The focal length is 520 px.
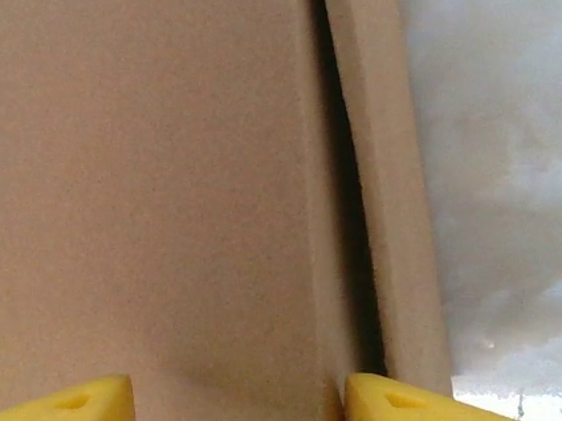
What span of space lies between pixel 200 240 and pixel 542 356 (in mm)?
111

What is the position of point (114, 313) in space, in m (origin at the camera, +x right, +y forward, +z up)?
(-0.035, 0.106, -0.021)

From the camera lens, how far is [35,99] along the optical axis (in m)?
0.119

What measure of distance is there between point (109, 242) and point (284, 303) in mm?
42

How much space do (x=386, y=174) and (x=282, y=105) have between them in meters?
0.026

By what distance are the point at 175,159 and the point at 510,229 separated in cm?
9.9

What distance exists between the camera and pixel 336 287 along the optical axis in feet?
0.306

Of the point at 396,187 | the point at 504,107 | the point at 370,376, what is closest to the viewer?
the point at 370,376

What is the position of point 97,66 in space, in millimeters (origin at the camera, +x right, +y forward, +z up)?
(-39, 109, 31)

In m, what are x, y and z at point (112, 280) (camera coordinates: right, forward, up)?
(-0.035, 0.107, -0.015)

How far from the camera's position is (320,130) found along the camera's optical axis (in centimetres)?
9.2

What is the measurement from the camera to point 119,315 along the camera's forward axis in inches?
4.16

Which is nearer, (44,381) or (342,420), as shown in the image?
(342,420)

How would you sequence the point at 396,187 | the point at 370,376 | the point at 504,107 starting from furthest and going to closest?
the point at 504,107
the point at 396,187
the point at 370,376

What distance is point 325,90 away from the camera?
0.095 metres

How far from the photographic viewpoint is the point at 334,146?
0.318 ft

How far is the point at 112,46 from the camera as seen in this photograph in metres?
0.106

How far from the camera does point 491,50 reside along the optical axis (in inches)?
5.59

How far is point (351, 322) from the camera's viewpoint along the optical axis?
9.9cm

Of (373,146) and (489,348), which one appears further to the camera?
(489,348)

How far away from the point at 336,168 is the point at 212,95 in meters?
0.026

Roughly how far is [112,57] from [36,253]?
0.163ft

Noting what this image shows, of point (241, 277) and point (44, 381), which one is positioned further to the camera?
point (44, 381)
